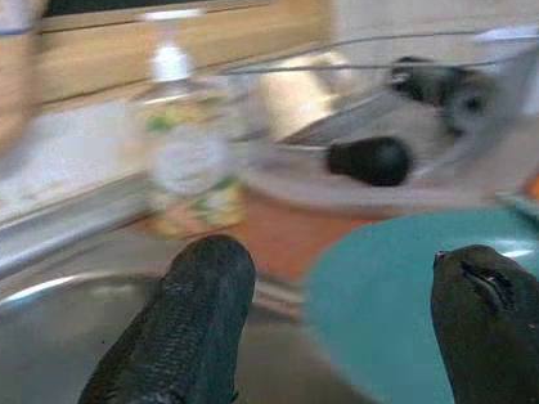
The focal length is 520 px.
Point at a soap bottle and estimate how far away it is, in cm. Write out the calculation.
Pixel: (182, 113)
Opposite edges: (143, 129), (225, 115)
Size in the image = √((225 - 143)² + (129 - 115)²) = 83 px
Physical size ≈ 6.7 cm
Depth = focal length · physical size / size in the image = 520 · 6.7 / 83 = 42.0 cm
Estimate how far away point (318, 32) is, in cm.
74.4
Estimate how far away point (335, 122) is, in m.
0.563
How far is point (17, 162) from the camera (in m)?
0.446
